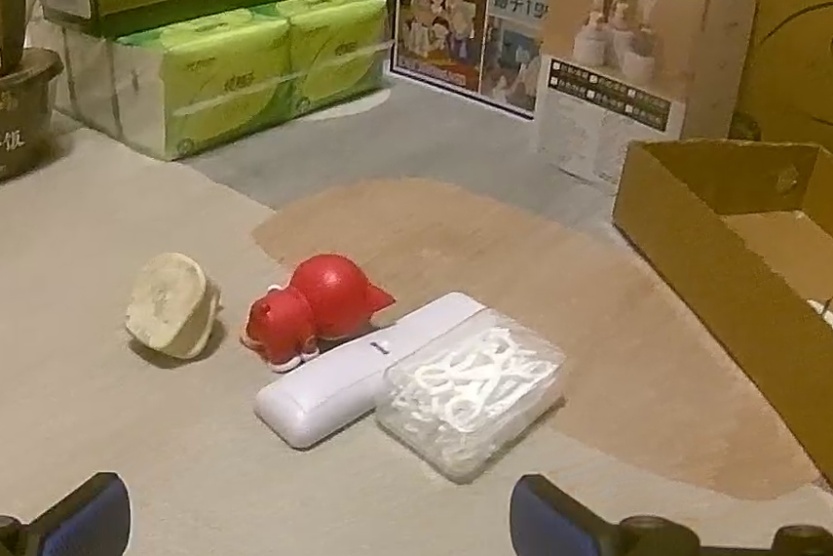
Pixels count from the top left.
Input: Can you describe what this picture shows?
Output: A red toy figure, a long white case, a clear box of white floss picks and a beige object sit on a table, with green packs and cardboard boxes around them.
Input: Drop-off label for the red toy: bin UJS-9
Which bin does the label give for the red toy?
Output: The label gives bin UJS-9.
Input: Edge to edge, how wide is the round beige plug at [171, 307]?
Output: The round beige plug at [171, 307]: about 49mm.
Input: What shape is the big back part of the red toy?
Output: Round, like a ball
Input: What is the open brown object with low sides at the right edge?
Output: A cardboard box
